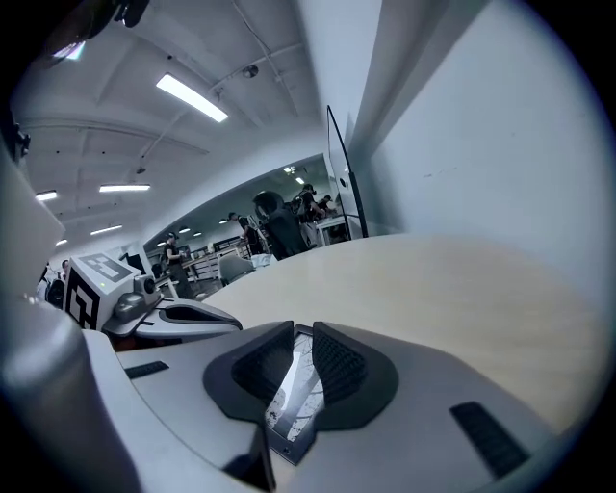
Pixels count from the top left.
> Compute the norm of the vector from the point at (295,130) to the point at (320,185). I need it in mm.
1710
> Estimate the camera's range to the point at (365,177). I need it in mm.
1624
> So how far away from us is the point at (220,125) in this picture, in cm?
232.3
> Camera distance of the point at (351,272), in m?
0.419
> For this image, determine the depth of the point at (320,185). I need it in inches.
159.6
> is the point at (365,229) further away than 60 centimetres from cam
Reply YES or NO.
YES.
